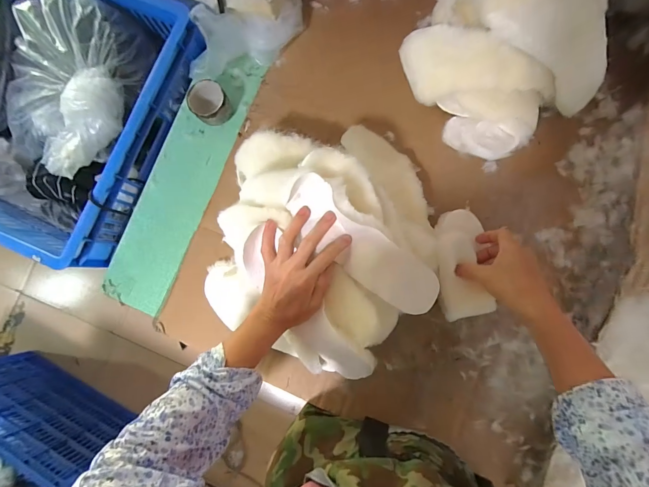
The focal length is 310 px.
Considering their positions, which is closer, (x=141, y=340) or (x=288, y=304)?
(x=288, y=304)

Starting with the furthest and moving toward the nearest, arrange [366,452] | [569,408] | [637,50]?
[637,50], [366,452], [569,408]

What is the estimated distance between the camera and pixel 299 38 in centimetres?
54.7

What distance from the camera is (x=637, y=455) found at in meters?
0.26

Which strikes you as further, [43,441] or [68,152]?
[43,441]

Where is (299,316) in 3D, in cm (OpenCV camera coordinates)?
(-3.2, 9.1, 39.3)

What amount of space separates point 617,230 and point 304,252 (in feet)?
1.37

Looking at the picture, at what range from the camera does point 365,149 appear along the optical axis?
46.4cm

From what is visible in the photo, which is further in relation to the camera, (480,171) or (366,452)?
(480,171)

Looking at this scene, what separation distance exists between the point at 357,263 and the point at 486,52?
13.00 inches

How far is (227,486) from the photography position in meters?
1.13

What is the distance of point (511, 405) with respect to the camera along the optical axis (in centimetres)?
44.6

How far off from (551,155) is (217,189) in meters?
0.54

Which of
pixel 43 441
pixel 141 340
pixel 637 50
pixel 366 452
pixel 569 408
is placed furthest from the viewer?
pixel 141 340

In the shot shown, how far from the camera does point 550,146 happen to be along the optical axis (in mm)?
475

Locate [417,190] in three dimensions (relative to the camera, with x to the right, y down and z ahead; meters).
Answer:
(0.136, -0.077, 0.456)

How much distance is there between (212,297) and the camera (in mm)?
491

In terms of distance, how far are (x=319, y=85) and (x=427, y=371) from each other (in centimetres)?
50.6

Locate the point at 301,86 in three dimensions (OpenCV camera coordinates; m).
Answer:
(-0.041, -0.275, 0.549)

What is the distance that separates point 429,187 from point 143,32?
582mm

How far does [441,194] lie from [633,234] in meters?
0.24

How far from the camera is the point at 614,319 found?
391 millimetres

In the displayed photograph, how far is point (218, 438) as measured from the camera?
1.102ft
